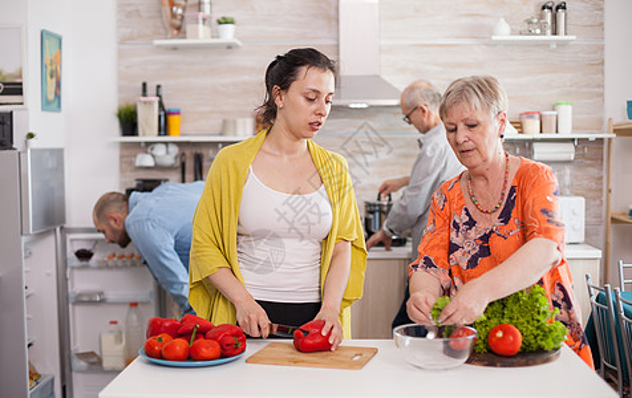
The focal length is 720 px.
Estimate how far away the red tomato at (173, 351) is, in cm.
161.5
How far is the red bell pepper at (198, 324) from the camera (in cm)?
173.0
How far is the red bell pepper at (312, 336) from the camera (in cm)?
173.4
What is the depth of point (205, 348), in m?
1.62
